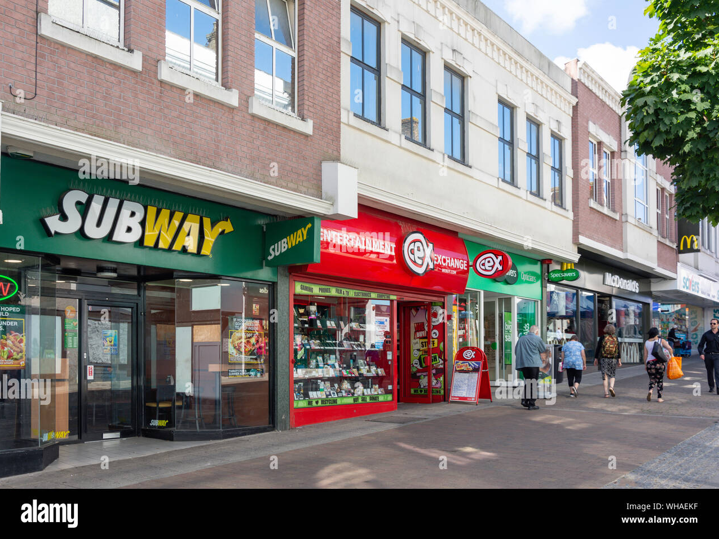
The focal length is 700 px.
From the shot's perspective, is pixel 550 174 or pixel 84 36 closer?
pixel 84 36

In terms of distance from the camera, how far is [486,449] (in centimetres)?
941

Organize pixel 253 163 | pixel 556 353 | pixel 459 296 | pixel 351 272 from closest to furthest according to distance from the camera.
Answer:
pixel 253 163, pixel 351 272, pixel 459 296, pixel 556 353

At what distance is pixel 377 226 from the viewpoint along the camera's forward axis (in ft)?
43.6

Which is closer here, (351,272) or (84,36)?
(84,36)

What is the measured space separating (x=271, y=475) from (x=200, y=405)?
3.35m

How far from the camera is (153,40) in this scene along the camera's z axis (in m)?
9.04

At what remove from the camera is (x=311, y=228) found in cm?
1113

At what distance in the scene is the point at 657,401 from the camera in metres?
15.0

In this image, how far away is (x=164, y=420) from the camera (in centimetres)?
1078

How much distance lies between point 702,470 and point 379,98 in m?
8.57

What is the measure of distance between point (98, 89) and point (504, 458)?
664 cm

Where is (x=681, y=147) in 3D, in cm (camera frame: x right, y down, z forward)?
(614, -233, 1330)

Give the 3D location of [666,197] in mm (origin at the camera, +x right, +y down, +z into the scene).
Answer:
(12830, -3007, 29177)

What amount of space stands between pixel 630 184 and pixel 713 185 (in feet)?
38.6

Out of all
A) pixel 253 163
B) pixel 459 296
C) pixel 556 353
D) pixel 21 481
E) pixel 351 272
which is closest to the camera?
pixel 21 481

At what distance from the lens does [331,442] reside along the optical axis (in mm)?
10086

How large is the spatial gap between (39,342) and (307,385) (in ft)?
16.5

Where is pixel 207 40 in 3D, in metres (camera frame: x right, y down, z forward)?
(-2.21, -3.33, 10.14)

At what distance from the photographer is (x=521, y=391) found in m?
16.8

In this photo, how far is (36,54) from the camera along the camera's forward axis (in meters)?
7.63

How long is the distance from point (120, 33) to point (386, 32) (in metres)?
5.95

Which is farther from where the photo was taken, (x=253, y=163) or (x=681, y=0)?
(x=681, y=0)
